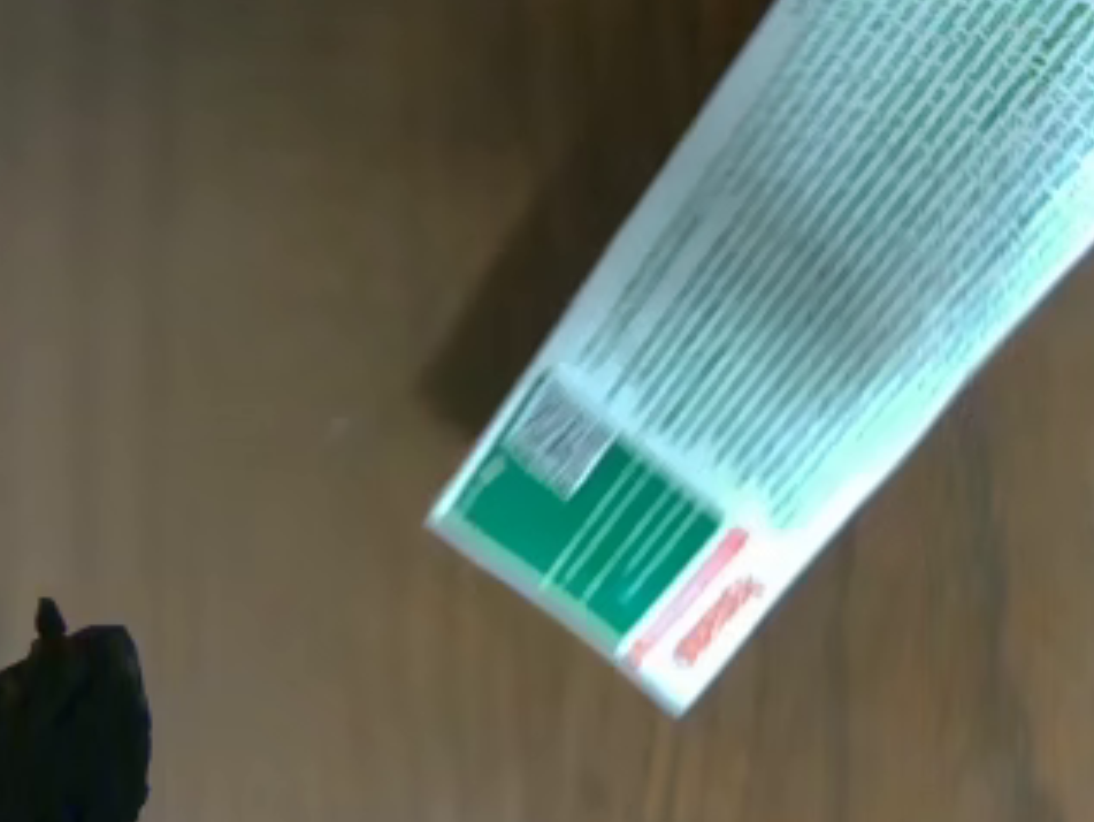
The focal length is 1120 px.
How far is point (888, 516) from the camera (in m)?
0.181
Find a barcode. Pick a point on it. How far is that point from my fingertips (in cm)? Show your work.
Where the fingertips would meet: pixel (684, 728), depth ≈ 9.5 cm
Barcode: pixel (553, 440), depth ≈ 16.5 cm
Forward = object depth − fingertip depth = 16.5 − 9.5 = 7.0 cm
Right of the fingertips ≈ -1.9 cm
Down from the fingertips ≈ -1.7 cm
Distance = √(forward² + right² + down²) = √(7.0² + (-1.9)² + (-1.7)²) = 7.4 cm
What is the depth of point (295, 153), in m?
0.192
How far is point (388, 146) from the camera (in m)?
0.187
